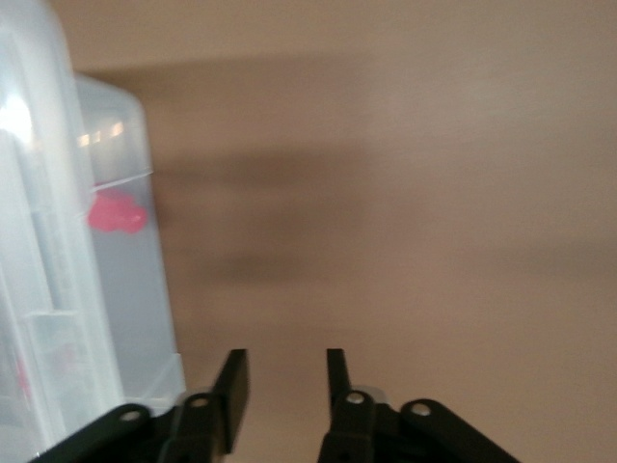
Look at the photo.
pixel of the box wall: (117, 145)
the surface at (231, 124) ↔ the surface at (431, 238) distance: 0.203 m
